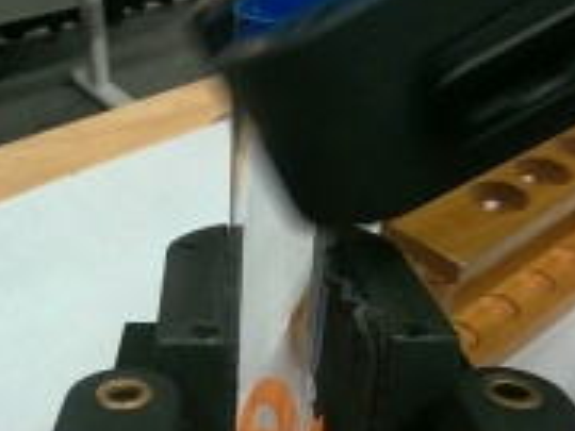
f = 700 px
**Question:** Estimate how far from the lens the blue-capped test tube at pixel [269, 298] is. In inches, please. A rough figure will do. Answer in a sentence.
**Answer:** From the lens, the blue-capped test tube at pixel [269, 298] is about 3 inches away.

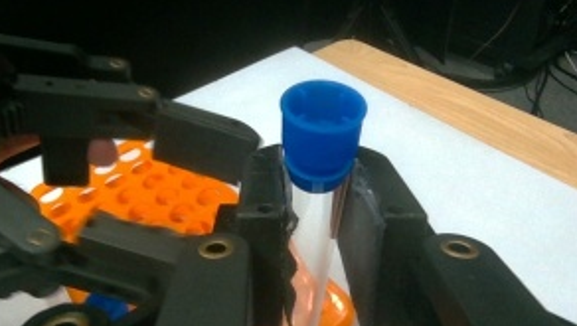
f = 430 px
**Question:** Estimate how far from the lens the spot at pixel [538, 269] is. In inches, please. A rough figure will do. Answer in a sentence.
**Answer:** From the lens, the spot at pixel [538, 269] is about 12 inches away.

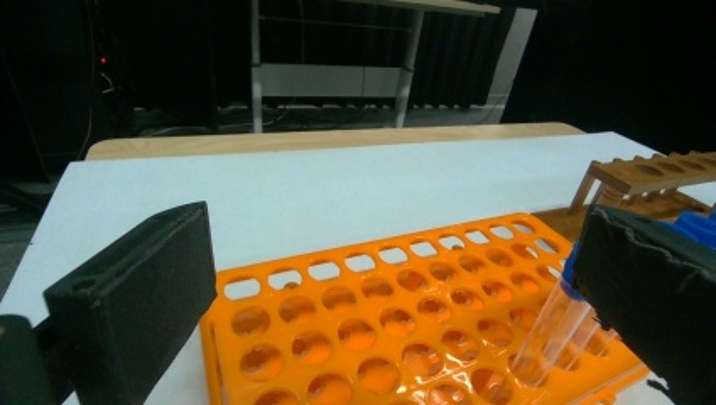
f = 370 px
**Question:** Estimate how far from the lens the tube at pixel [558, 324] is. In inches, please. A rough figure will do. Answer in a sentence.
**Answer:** From the lens, the tube at pixel [558, 324] is about 6 inches away.

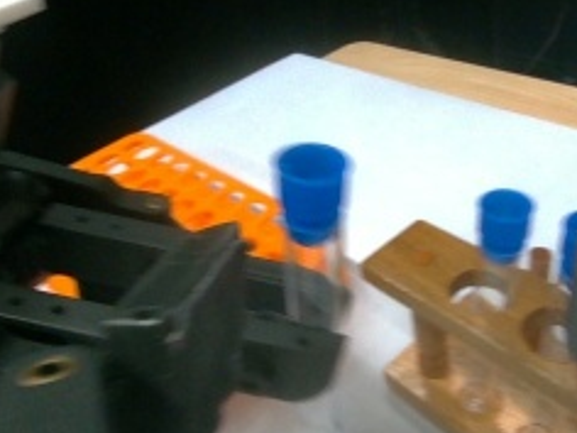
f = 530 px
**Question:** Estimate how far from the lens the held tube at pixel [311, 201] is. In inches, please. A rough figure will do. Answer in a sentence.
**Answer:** From the lens, the held tube at pixel [311, 201] is about 4 inches away.

